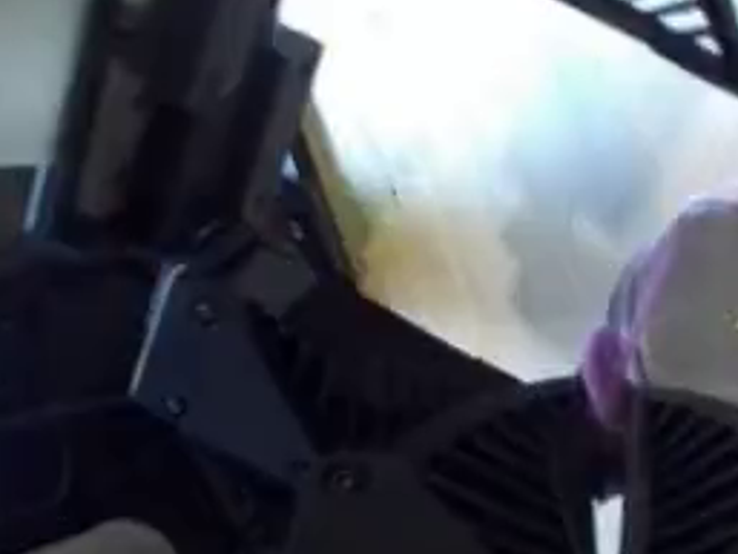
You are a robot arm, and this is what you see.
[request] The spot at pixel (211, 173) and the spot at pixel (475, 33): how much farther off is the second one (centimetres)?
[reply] About 14.8 cm.
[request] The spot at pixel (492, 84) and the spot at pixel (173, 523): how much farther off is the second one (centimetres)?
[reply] About 99.3 cm.
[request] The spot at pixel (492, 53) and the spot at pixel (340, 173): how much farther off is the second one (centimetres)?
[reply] About 6.8 cm.
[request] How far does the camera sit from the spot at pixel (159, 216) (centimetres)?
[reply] About 24.9 cm.
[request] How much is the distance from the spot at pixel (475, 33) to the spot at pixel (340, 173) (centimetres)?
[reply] About 9.4 cm.
